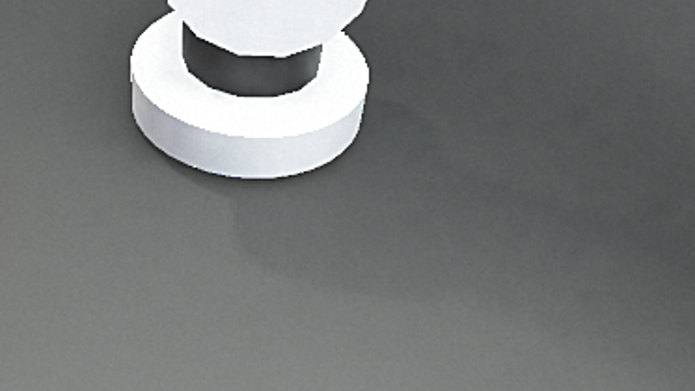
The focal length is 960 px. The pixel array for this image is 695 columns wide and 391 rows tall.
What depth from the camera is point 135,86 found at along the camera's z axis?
497mm

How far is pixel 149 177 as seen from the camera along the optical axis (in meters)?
0.483

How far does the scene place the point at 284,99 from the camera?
0.490 metres

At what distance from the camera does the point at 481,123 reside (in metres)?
0.557

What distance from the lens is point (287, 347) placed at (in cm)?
41.6

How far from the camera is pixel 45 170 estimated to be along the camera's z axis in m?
0.476

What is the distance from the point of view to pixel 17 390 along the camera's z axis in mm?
380

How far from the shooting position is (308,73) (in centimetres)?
49.7
